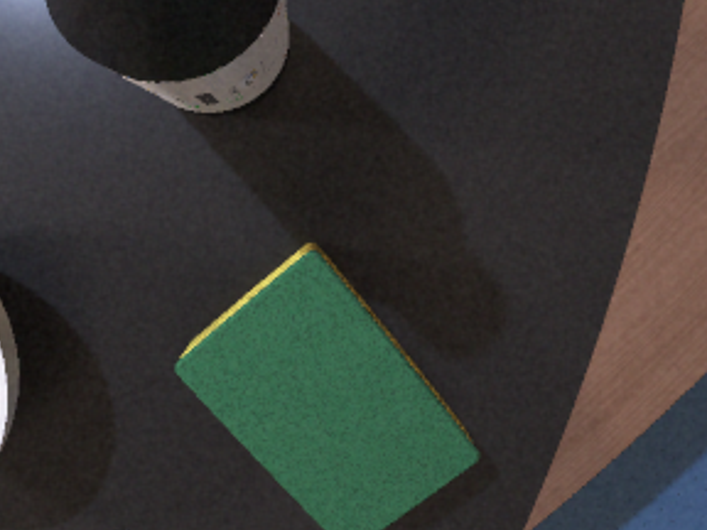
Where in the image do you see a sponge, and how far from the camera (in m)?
(327, 401), 0.199 m

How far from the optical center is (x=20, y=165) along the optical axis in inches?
8.21

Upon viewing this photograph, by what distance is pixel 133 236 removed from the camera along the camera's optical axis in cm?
21.6

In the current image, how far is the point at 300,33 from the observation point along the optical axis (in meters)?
0.211

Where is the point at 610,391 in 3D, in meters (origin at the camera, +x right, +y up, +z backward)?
(0.104, -0.047, -0.239)

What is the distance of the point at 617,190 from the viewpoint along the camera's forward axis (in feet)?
0.746

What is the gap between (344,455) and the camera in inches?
7.97

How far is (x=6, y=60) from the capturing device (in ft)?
0.665

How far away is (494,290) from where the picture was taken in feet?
0.751

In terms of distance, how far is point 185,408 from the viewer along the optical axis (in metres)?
0.226

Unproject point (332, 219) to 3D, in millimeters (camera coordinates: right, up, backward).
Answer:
(-7, 16, -221)
